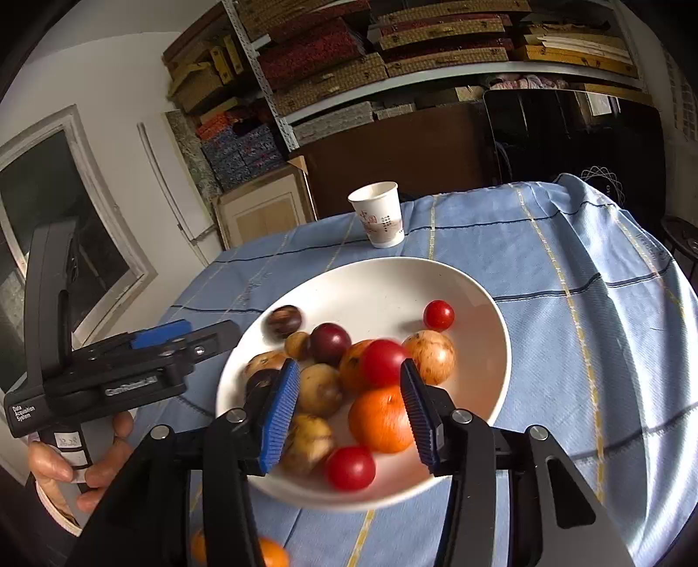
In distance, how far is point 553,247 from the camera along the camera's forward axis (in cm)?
26.3

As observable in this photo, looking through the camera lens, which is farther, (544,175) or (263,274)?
(544,175)

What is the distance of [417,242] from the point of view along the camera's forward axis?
37.1cm

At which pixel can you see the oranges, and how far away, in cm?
(380, 419), 14.5 cm

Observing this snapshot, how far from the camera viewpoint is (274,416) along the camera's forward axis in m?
0.081

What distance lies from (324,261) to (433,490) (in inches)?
14.11

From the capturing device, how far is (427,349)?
0.180 m

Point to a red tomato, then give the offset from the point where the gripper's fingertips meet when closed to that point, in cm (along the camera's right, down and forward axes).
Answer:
[384,363], offset (2.0, 0.6, 3.9)

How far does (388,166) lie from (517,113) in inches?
24.43

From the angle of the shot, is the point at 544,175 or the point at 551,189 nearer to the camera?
the point at 551,189

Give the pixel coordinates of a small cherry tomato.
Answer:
(439, 315)

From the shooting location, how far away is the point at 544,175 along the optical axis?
796mm

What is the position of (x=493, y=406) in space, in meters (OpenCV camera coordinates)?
(0.085, 0.065, 0.135)

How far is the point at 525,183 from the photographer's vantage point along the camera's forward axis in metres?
0.395

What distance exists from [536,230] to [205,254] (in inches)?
63.47

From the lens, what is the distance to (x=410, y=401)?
9.9cm

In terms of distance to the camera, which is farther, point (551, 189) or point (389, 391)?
point (551, 189)

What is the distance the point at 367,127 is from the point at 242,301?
3.237 ft

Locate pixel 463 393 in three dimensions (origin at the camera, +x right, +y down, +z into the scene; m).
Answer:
(0.080, 0.069, 0.173)

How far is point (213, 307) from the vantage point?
446 mm
